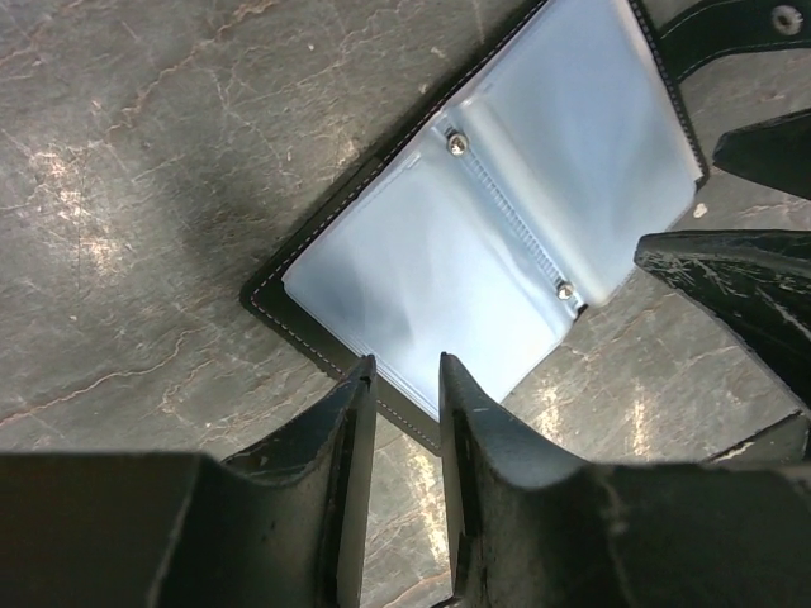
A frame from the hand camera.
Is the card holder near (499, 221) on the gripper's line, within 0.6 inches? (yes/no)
No.
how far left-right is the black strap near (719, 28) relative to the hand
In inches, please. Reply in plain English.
The lateral shift required before the jaws line up with the black strap near (719, 28) is 4.1 inches to the right.
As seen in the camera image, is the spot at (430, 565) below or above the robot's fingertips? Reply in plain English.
The spot at (430, 565) appears below the robot's fingertips in the camera image.
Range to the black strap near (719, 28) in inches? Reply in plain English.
Measured from the camera, the black strap near (719, 28) is 6.5 inches away.
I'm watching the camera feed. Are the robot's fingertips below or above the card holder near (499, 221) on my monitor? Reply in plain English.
In the photo, the robot's fingertips are below the card holder near (499, 221).
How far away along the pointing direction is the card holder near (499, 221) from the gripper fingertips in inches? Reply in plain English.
Projected onto the approach axis, the distance from the fingertips to the card holder near (499, 221) comes to 1.8 inches.
